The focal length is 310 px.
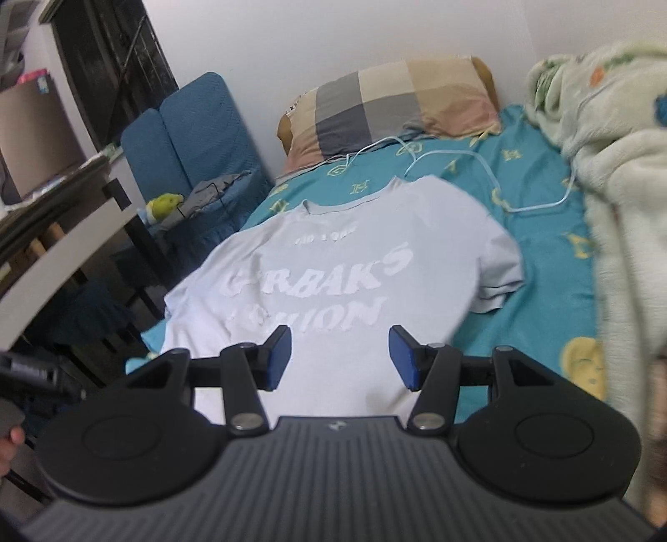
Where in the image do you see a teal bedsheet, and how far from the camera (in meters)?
[550,292], 0.274 meters

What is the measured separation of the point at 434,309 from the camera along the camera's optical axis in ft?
0.867

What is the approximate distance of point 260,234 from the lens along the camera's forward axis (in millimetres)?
592

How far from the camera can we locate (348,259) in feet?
1.376

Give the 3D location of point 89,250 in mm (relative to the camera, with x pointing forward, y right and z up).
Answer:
(590, -626, 24)

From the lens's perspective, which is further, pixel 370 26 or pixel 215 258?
pixel 370 26

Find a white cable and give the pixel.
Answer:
[490, 173]

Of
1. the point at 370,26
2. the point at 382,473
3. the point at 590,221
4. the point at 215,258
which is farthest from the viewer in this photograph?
the point at 370,26

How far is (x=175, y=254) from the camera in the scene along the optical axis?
108.8cm

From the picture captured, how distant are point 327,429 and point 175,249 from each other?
1.205 metres

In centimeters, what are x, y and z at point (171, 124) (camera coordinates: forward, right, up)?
(119.8, -78.6, 63.9)

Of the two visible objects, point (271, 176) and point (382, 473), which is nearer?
point (382, 473)

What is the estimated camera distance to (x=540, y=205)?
0.384m

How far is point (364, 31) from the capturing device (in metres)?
0.948

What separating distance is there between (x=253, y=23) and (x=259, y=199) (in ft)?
2.545

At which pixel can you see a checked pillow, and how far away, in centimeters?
(396, 100), 87.1 centimeters

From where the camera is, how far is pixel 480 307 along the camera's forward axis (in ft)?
0.909

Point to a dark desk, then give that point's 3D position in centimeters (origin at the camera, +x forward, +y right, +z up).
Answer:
(83,233), at (58.0, -64.3, 6.8)

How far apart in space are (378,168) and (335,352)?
54.2cm

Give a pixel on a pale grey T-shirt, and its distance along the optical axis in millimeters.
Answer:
(346, 275), 390 millimeters

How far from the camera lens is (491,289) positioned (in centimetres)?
27.6

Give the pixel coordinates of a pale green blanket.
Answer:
(616, 187)

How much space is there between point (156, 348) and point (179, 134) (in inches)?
45.84
